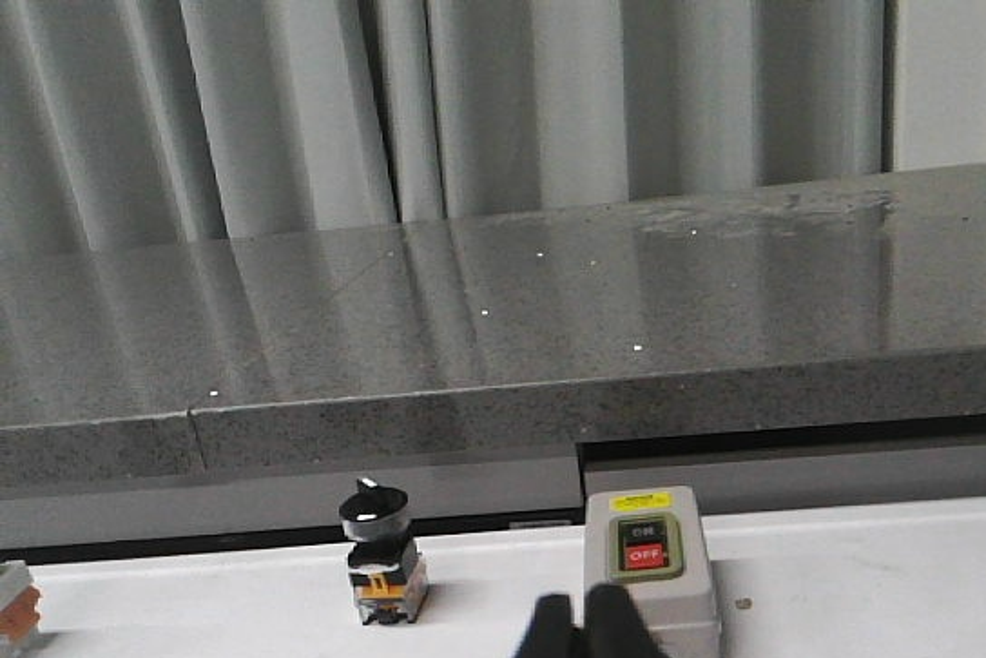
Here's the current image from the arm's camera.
Query: In the real world, how wide is the black-capped switch (centimetres)? Reply in plain English.
Result: Just about 3.3 centimetres.
Query: How big is the black-capped switch along its longest side (centimetres)? Reply in plain English.
Result: Somewhere around 7.4 centimetres.
